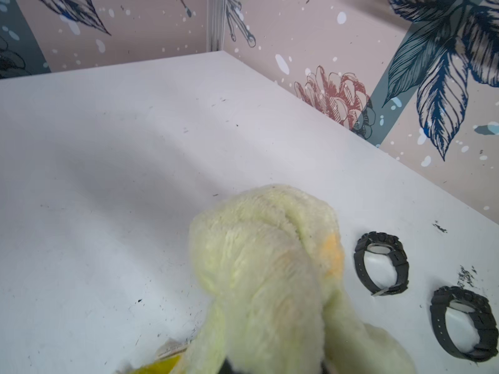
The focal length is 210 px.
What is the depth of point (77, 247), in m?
0.241
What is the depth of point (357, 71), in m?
0.541
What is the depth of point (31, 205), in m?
0.257
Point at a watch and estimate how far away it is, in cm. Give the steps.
Location: (454, 298)
Endpoints: (434, 332), (492, 315)
Size in pixels = √((492 − 434)² + (332 − 315)²) = 60 px
Real size ≈ 8.0 cm
Depth = focal length × real size ÷ size in pixels = 210 × 8.0 ÷ 60 = 28.0 cm
